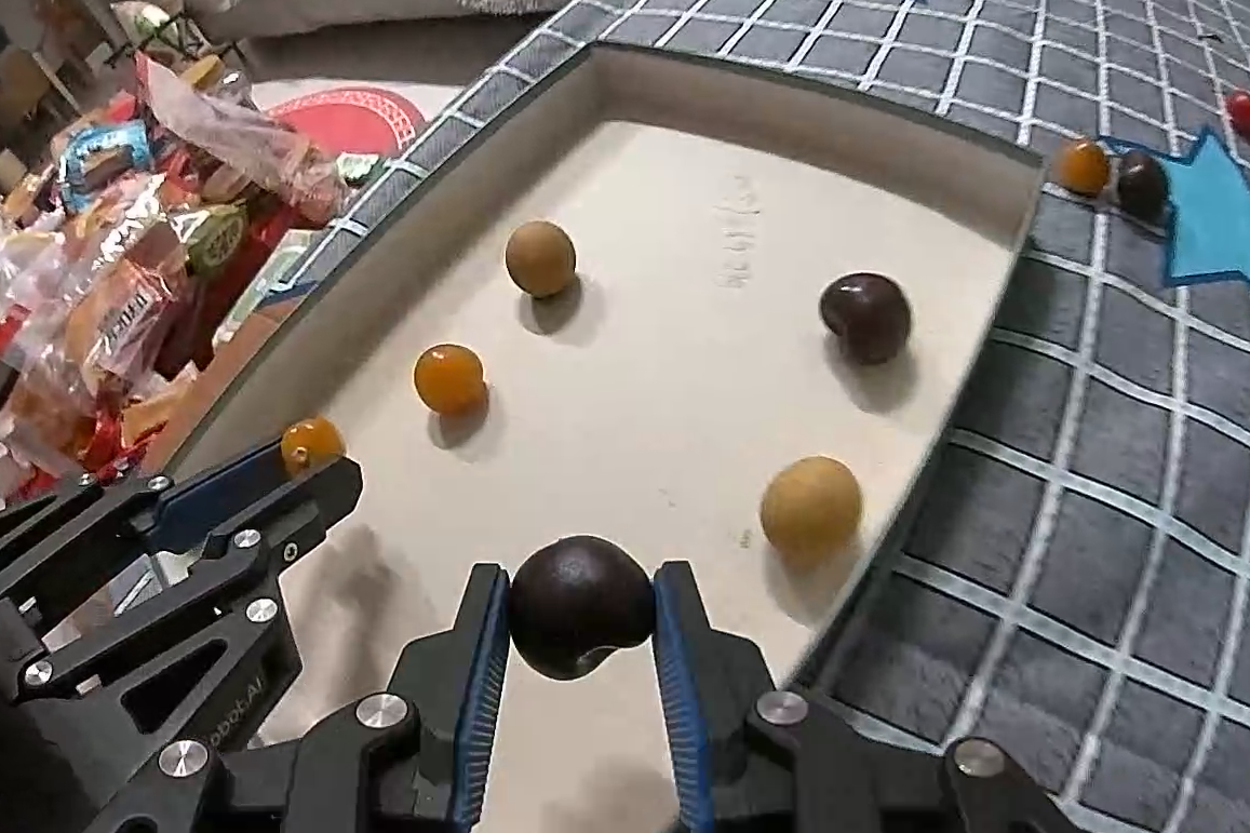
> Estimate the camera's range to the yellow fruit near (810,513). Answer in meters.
About 0.153 meters.
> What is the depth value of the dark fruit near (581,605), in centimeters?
About 11.0 centimeters.
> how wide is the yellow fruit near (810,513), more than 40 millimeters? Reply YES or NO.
NO.
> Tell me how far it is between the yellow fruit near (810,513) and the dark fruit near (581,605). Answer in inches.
About 2.8 inches.
